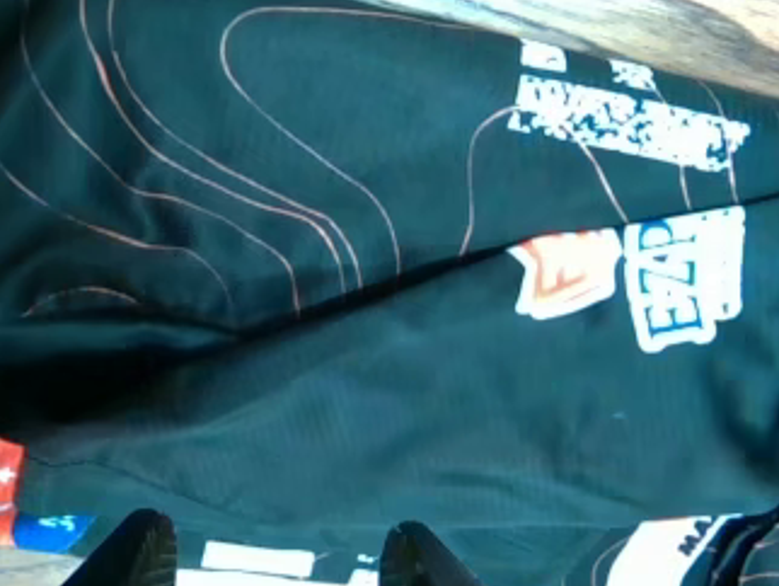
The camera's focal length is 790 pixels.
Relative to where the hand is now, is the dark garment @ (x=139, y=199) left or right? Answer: left
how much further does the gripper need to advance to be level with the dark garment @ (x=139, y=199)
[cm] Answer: 8 centimeters
